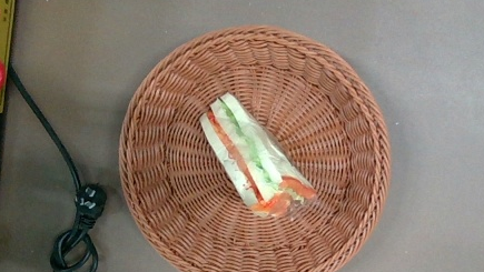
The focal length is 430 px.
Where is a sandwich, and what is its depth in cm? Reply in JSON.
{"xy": [267, 181], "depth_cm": 40.5}
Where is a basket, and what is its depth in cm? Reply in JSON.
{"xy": [292, 81], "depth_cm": 48.6}
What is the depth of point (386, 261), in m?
0.53
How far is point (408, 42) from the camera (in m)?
0.47
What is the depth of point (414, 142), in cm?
49.4
